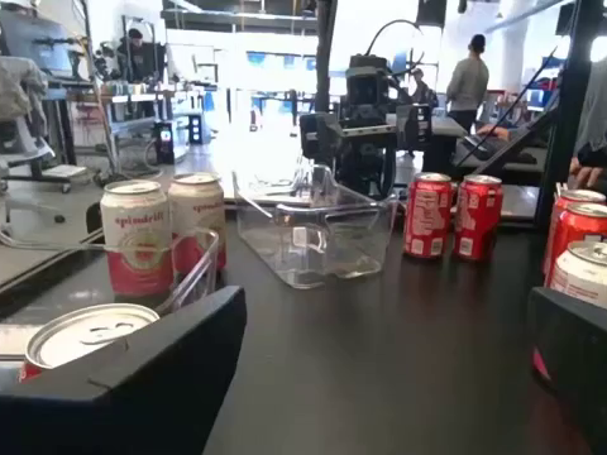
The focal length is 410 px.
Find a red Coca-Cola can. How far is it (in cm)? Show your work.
Pixel: (426, 225)
Opposite edges: (424, 257), (431, 173)
Size in pixels = sqrt((431 - 424)^2 + (257 - 173)^2) = 84 px
Real size ≈ 11.8 cm
Depth = focal length * real size / size in pixels = 410 * 11.8 / 84 = 57.6 cm
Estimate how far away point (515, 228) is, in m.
0.737
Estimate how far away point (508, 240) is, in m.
0.670
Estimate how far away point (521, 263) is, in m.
0.584
